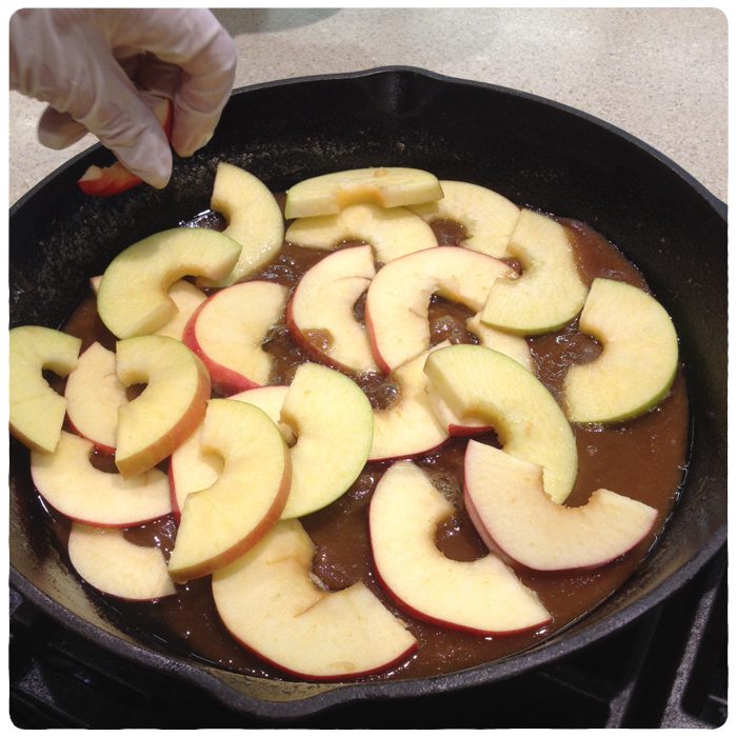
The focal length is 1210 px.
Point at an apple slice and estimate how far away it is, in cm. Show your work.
Pixel: (305, 613)
Endpoints: (221, 569), (400, 661)
Span in the image = √((400 - 221)² + (661 - 569)²) = 201 px
True span ≈ 7.1 cm
Distance from the camera = focal length · true span / span in the image = 1210 · 7.1 / 201 = 42.7 cm
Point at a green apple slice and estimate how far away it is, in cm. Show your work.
Pixel: (360, 190)
Endpoints: (286, 198), (436, 181)
Span in the image = √((436 - 286)² + (198 - 181)²) = 151 px
True span ≈ 6.8 cm
Distance from the camera = focal length · true span / span in the image = 1210 · 6.8 / 151 = 54.5 cm
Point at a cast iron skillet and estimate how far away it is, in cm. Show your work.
Pixel: (441, 146)
Endpoints: (15, 320), (725, 267)
Span in the image = √((725 - 15)² + (320 - 267)²) = 712 px
True span ≈ 31.5 cm
Distance from the camera = focal length · true span / span in the image = 1210 · 31.5 / 712 = 53.5 cm
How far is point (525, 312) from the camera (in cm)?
50.6
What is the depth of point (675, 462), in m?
0.475
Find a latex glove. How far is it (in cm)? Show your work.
Pixel: (117, 76)
Endpoints: (12, 59), (228, 95)
Span in the image = √((228 - 12)² + (95 - 59)²) = 219 px
True span ≈ 8.4 cm
Distance from the camera = focal length · true span / span in the image = 1210 · 8.4 / 219 = 46.4 cm
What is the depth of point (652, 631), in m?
0.437
